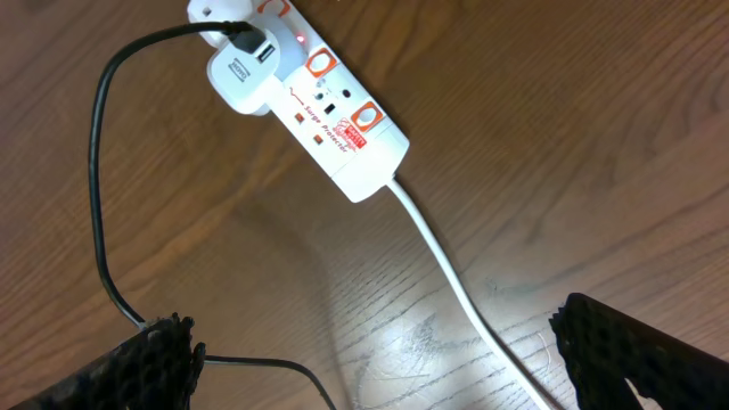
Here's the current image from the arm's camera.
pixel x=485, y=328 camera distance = 31.9cm
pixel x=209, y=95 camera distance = 32.1cm
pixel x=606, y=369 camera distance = 7.1cm
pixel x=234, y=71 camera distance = 25.5cm
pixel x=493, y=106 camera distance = 29.6cm
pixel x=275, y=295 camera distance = 34.0cm
